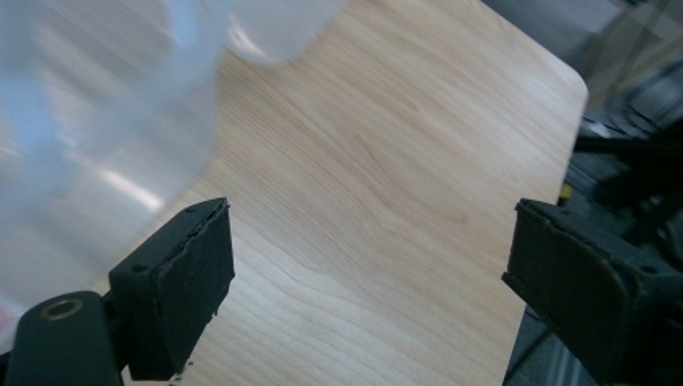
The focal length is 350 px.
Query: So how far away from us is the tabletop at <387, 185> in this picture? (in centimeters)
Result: The depth is 24.6 cm.
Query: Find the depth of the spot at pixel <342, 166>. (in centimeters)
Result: 24.1 cm.
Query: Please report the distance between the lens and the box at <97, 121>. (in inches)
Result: Roughly 7.8 in.
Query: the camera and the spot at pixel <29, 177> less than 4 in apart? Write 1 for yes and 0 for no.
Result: 0
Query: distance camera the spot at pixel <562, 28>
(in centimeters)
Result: It's roughly 160.8 cm from the lens.
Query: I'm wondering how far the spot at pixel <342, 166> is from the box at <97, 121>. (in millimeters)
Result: About 149 mm, straight-line.
